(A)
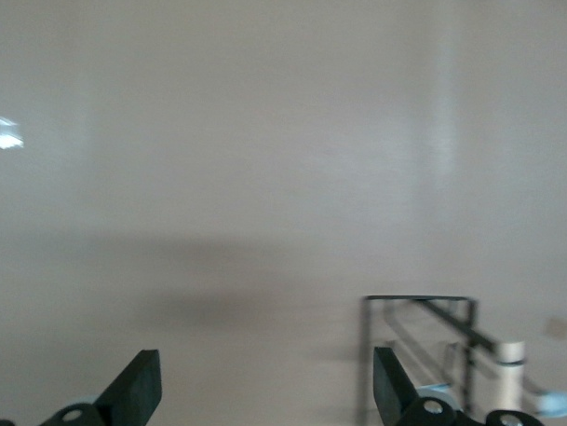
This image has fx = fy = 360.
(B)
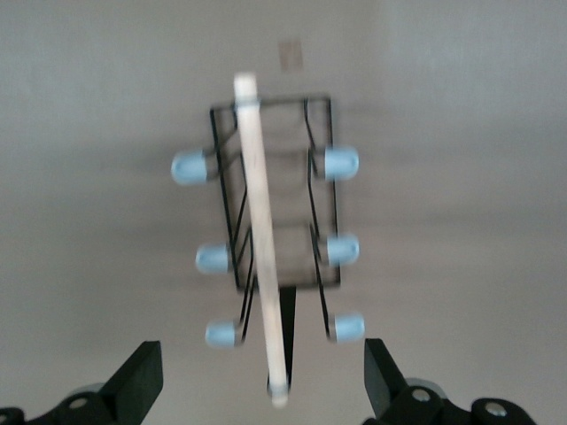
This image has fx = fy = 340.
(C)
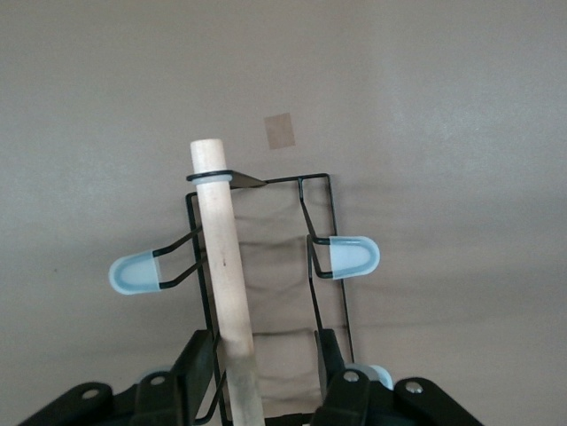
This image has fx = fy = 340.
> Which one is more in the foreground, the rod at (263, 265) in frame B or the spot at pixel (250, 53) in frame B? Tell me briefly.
Looks like the rod at (263, 265) in frame B.
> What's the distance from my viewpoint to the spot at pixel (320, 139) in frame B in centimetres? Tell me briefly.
The camera is 38.2 centimetres from the spot at pixel (320, 139) in frame B.
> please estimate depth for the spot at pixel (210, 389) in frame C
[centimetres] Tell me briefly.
Approximately 33.1 centimetres.
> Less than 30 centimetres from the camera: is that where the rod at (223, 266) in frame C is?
Yes
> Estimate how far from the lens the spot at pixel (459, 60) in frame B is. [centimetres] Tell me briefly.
I'd say 35.1 centimetres.
